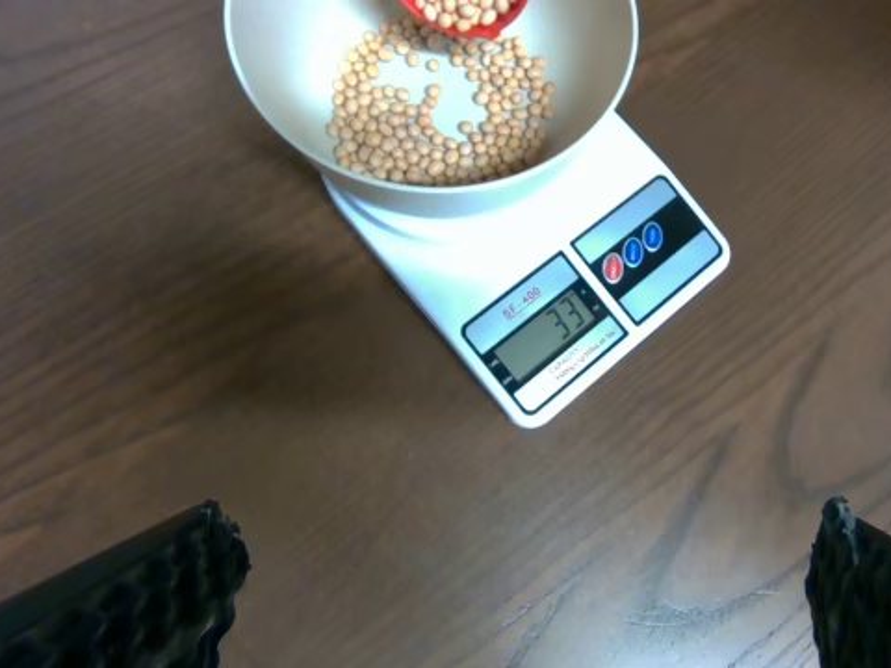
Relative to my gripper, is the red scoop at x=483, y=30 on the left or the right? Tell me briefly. The red scoop at x=483, y=30 lies to the gripper's left.
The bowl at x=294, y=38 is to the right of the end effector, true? no
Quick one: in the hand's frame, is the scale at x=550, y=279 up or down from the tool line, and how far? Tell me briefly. It's 37 millimeters down.
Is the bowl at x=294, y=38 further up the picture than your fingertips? Yes.
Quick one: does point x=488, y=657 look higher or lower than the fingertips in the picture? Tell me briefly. Point x=488, y=657 is lower in the picture.
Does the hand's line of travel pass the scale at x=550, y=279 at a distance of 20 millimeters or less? no
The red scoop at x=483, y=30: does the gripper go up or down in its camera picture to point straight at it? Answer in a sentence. To be aimed dead at the red scoop at x=483, y=30, I should move in my camera view up.
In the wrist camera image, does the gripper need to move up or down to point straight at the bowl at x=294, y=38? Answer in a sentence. In the gripper's camera frame, the direction toward the bowl at x=294, y=38 is up.
